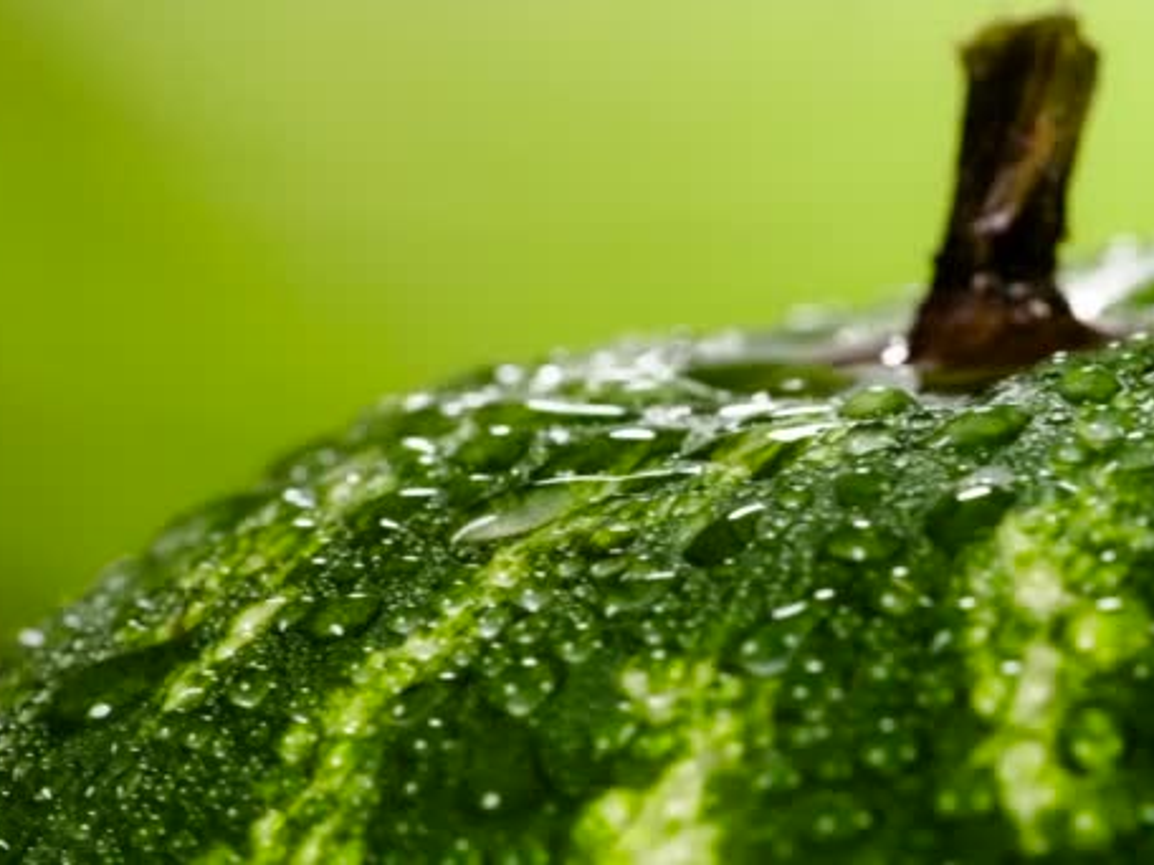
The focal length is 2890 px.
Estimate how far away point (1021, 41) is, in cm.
18.0
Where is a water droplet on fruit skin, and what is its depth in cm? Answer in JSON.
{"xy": [985, 428], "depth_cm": 14.5}
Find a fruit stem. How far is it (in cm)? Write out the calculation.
Pixel: (1011, 203)
Endpoints: (980, 373), (1043, 16)
Apparent size = √((1043 - 980)² + (373 - 16)²) = 363 px
Actual size ≈ 2.3 cm
Distance from the camera = focal length × actual size / apparent size = 2890 × 2.3 / 363 = 18.3 cm
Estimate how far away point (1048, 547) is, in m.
0.135
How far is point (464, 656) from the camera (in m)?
0.141
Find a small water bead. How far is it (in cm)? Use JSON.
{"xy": [525, 512], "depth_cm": 15.2}
